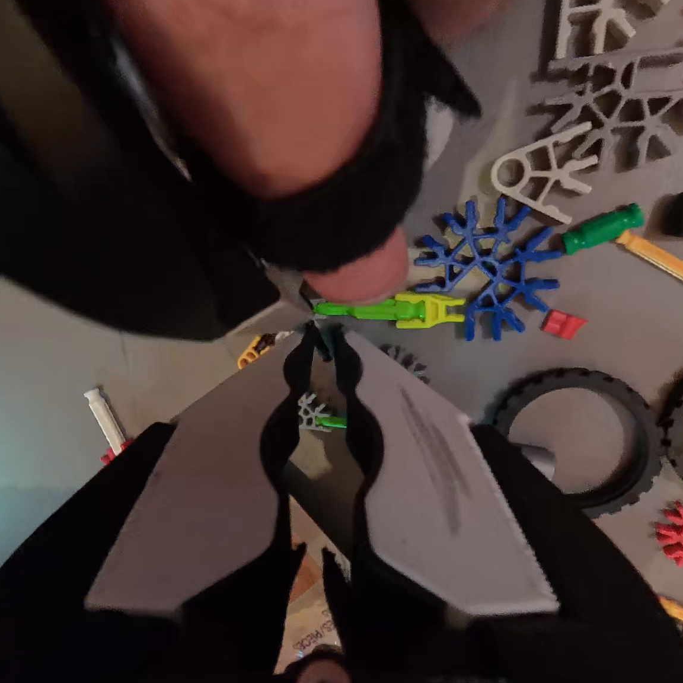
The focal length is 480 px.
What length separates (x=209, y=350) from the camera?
17.2 centimetres

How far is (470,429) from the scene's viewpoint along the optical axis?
94mm

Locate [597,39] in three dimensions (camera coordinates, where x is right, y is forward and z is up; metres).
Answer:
(0.057, 0.115, 0.066)

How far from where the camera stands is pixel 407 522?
7.4 cm

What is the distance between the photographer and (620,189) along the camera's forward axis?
0.12 metres

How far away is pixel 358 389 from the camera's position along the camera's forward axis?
106mm

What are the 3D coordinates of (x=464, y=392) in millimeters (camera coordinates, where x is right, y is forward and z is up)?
(38, 147, -17)

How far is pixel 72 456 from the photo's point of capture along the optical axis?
0.677ft

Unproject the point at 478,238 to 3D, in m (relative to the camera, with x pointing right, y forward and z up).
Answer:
(0.037, 0.134, 0.027)

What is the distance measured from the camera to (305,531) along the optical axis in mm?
162

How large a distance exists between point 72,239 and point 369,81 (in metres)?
0.03

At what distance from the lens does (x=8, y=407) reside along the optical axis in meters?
0.21

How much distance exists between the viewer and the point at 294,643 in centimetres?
16.8

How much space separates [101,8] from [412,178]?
0.124 feet
